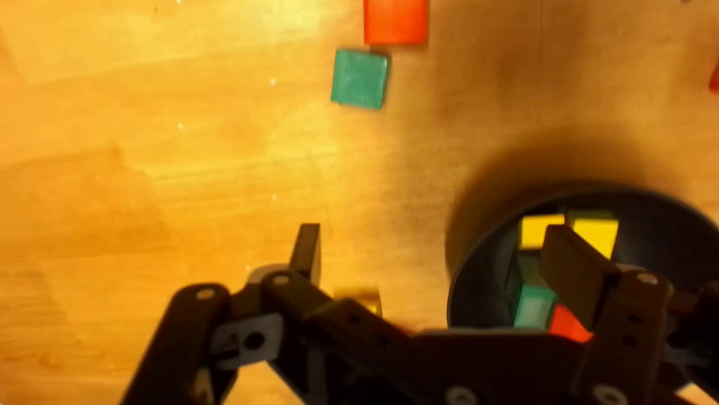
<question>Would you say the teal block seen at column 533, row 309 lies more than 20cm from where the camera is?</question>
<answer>yes</answer>
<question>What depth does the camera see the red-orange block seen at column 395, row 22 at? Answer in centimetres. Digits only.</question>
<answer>24.3</answer>
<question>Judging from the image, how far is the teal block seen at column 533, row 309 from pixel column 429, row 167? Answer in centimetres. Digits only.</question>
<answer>12.3</answer>
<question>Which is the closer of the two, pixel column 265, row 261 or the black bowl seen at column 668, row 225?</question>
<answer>black bowl seen at column 668, row 225</answer>
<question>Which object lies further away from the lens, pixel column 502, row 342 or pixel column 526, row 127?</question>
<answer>pixel column 526, row 127</answer>
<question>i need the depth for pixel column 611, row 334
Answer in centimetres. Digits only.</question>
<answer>8.6</answer>
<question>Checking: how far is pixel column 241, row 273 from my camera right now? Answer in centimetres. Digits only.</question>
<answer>36.4</answer>
